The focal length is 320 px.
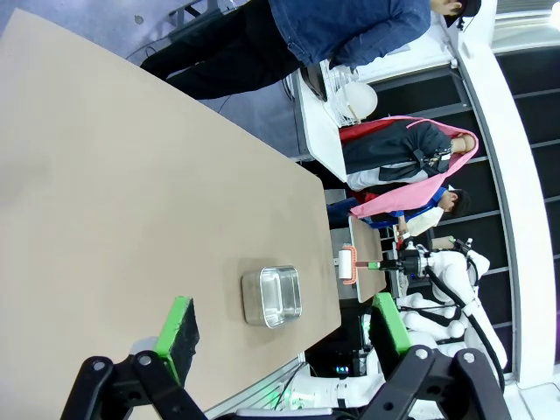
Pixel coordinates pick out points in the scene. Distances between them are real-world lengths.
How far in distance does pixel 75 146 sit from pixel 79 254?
14.2 cm

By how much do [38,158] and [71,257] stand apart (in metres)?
0.128

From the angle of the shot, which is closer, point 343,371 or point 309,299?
point 309,299

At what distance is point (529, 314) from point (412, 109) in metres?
3.610

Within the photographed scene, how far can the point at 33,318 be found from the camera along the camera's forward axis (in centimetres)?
26.3

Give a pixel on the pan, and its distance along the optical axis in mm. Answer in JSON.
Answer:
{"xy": [272, 296], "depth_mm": 672}

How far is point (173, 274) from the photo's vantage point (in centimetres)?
48.1

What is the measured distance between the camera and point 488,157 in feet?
13.177

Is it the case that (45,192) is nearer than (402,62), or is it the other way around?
(45,192)

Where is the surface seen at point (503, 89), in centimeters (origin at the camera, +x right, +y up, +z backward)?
(342.6, 191.3, -373.8)

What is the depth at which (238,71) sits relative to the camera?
3.668ft

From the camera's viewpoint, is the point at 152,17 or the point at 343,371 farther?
the point at 343,371

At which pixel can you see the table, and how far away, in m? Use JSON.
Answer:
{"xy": [105, 200], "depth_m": 0.389}

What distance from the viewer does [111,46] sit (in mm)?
1345

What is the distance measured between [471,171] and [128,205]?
4.930 metres

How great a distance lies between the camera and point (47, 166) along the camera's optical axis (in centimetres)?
31.3

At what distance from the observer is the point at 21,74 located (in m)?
0.276

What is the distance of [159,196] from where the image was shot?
0.488m

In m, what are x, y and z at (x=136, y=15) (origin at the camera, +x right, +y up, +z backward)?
(-0.861, 1.205, -1.519)
